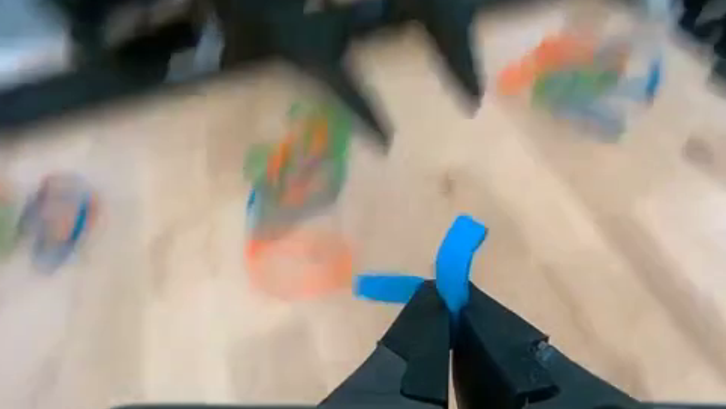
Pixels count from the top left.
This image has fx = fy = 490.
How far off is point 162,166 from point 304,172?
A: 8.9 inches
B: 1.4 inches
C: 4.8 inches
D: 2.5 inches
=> C
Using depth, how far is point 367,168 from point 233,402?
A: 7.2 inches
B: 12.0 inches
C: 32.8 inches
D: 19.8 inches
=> A
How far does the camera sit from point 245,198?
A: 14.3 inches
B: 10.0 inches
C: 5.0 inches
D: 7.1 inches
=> A
